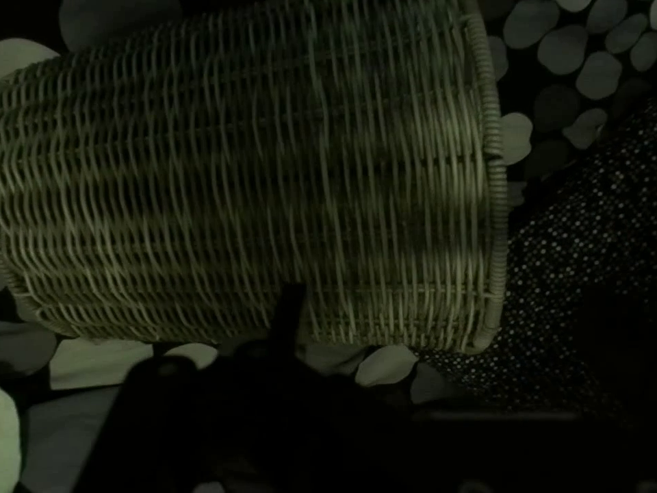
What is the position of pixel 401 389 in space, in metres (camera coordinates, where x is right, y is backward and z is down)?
(0.095, -0.646, 0.185)

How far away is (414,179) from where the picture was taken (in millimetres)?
242

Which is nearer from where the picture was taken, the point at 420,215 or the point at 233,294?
the point at 420,215

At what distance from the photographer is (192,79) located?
27.1 cm

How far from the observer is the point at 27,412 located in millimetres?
488

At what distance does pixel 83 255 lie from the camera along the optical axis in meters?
0.279

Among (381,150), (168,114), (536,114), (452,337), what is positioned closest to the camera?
(381,150)

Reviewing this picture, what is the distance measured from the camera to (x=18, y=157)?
280 mm

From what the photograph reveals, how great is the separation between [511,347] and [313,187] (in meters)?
0.366

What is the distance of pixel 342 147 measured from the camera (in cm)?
24.6

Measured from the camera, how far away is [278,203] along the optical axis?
0.257 metres

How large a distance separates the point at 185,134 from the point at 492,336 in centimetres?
20.5

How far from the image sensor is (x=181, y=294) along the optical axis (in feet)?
0.948

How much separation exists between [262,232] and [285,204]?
0.066 ft

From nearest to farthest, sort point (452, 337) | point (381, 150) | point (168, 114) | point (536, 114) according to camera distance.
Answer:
point (381, 150) < point (168, 114) < point (452, 337) < point (536, 114)

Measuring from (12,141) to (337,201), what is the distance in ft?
0.602

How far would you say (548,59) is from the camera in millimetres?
489

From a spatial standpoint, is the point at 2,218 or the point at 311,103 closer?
the point at 311,103

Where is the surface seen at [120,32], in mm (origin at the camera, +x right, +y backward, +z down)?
(-157, -387, -162)

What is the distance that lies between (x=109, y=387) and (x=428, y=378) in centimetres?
37.6

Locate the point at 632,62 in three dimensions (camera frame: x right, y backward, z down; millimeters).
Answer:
(316, -513, -191)

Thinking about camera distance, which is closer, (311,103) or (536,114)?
(311,103)

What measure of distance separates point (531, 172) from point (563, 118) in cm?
6.4
